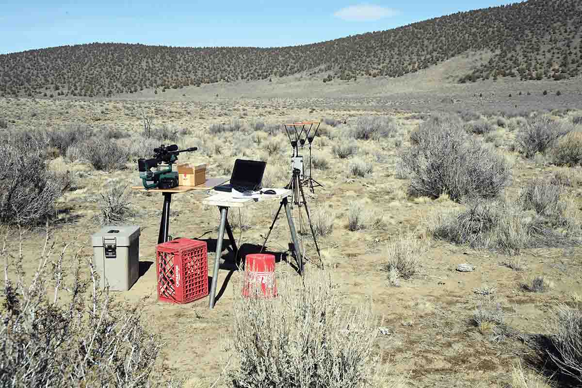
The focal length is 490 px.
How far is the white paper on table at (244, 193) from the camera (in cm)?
560.9
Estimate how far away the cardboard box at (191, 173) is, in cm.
602.3
